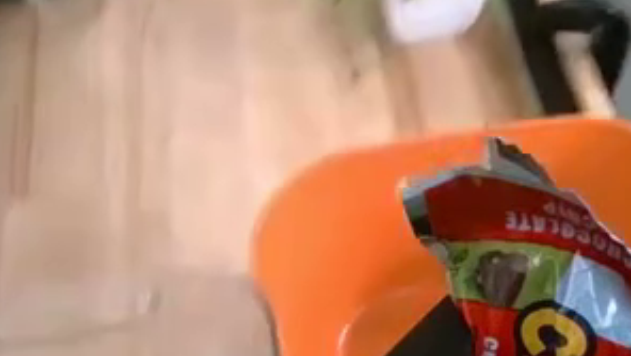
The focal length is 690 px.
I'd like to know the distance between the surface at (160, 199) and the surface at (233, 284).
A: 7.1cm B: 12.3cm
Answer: A
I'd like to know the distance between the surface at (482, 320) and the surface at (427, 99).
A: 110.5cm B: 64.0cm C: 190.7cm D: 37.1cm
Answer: D
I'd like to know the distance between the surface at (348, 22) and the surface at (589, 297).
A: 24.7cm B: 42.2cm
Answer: B
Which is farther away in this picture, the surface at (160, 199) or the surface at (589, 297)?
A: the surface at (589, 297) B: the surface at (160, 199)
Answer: B
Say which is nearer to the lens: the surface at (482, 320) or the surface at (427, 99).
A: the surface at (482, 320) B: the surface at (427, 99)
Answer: A
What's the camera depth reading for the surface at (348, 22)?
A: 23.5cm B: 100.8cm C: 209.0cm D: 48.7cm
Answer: D
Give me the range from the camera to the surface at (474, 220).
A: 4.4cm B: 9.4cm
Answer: B
